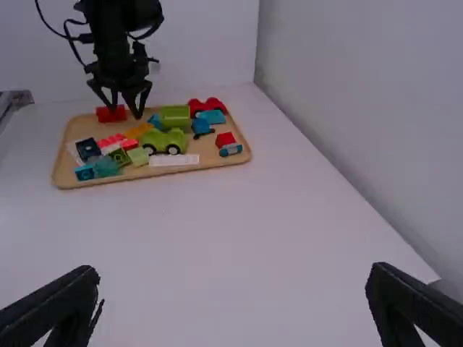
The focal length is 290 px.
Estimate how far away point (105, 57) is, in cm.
47.9
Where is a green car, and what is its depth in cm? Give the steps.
Pixel: (172, 142)
Endpoints: (140, 142), (187, 141)
Size in the image = sqrt((187 - 140)^2 + (142 - 141)^2) = 47 px
Physical size: about 9.4 cm
Depth = focal length * physical size / size in the image = 290 * 9.4 / 47 = 58.0 cm
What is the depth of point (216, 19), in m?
0.761
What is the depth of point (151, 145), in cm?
56.1
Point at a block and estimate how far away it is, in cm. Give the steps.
Pixel: (139, 157)
Endpoints: (134, 148), (143, 165)
Size in the image = sqrt((143 - 134)^2 + (165 - 148)^2) = 19 px
Physical size: about 3.7 cm
Depth = focal length * physical size / size in the image = 290 * 3.7 / 19 = 56.5 cm
